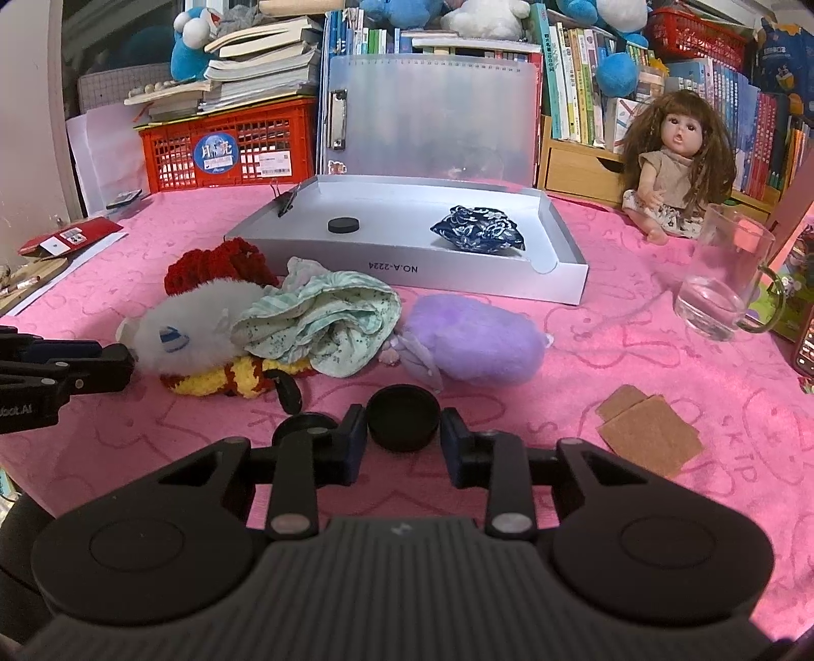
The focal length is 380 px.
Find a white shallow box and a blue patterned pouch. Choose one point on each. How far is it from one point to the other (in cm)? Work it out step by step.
White shallow box: at (407, 264), depth ≈ 28.1 cm
Blue patterned pouch: at (478, 228), depth ≈ 31.5 cm
Gap in the image plane ≈ 7.2 cm
Depth gap = 31.5 - 28.1 = 3.4 cm
Total distance = √(gap in the image plane² + depth gap²) = √(7.2² + 3.4²) = 8.0 cm
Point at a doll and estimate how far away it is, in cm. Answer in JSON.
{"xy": [671, 168], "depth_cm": 40.8}
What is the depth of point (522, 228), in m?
0.405
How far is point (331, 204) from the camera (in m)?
0.456
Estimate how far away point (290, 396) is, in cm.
18.1
